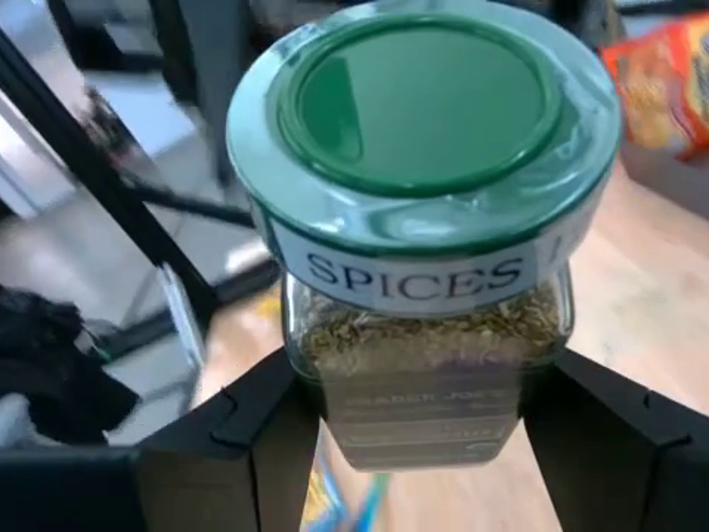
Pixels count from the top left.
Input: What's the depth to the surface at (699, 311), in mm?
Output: 370 mm
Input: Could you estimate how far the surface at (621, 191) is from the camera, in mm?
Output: 531 mm
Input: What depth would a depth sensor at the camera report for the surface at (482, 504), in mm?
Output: 334 mm
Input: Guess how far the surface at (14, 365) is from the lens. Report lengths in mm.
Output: 982 mm
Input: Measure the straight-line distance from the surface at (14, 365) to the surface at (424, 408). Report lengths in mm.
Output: 1152 mm
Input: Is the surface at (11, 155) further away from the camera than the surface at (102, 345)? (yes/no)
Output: yes
